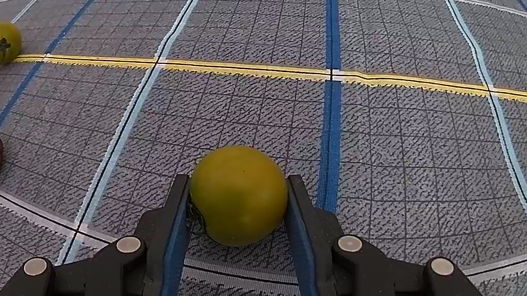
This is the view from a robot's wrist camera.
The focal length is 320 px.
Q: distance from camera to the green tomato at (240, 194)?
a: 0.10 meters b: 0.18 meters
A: a
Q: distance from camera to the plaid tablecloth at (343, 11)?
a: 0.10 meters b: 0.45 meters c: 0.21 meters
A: c
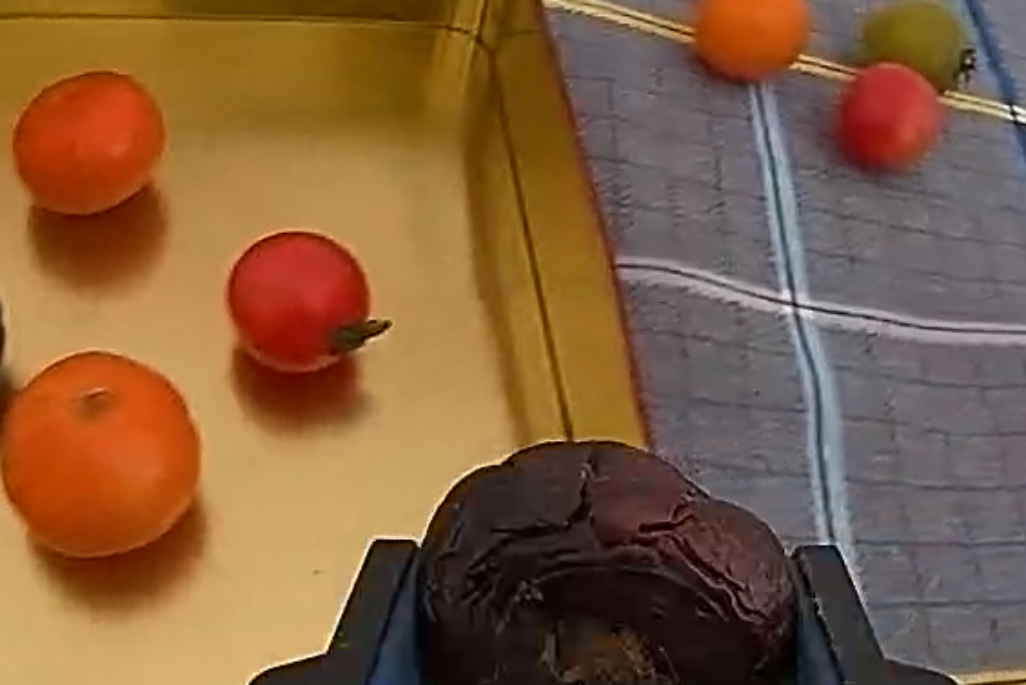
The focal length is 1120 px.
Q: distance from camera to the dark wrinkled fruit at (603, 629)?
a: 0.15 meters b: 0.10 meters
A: b
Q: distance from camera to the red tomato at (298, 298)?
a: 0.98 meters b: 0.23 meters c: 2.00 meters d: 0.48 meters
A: b
